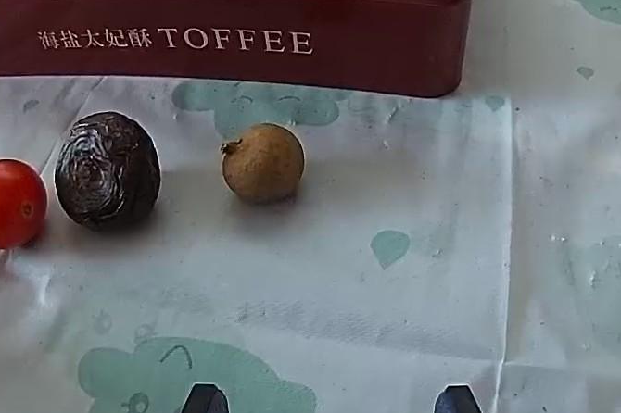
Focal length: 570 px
Q: Numbering the items starting from the image's left edge, which gets number 1, the red tomato at (5, 203) or the wrinkled dark passion fruit at (107, 170)?
A: The red tomato
Q: Which way should the wrinkled dark passion fruit at (107, 170) slide to get farther from the centre of the photo, right or left?
A: Left
